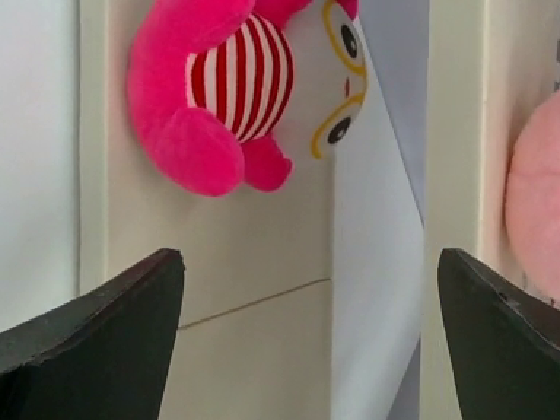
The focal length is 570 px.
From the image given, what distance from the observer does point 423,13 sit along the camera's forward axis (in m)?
0.556

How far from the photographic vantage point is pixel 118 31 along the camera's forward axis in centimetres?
31.4

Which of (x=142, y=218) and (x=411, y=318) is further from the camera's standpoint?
(x=411, y=318)

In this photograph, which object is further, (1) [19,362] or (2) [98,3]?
(2) [98,3]

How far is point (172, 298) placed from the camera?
0.463 ft

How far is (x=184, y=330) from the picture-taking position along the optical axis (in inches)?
14.80

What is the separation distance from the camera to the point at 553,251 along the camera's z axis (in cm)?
18.8

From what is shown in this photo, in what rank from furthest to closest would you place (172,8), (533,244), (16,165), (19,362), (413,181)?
(413,181) → (16,165) → (172,8) → (533,244) → (19,362)

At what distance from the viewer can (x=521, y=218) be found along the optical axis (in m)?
0.207

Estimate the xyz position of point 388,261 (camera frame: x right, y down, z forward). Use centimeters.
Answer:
(12.8, 6.0, 66.6)

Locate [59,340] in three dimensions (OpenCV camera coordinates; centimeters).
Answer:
(-3.3, 1.9, 8.9)

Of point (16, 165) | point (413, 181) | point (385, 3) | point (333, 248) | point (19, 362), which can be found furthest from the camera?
point (413, 181)

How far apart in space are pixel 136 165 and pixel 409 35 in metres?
0.362

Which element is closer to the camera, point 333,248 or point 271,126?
point 271,126

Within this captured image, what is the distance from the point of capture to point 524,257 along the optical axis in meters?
0.207

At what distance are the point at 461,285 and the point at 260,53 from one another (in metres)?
0.217

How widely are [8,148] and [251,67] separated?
0.428 ft

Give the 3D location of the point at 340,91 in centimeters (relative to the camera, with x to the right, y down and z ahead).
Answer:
(3.9, -7.6, 35.8)

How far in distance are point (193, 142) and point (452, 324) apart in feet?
0.608

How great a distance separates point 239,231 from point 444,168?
23.2cm

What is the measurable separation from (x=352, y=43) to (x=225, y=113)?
112 millimetres

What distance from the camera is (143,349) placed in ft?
0.386

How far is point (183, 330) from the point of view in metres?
0.375
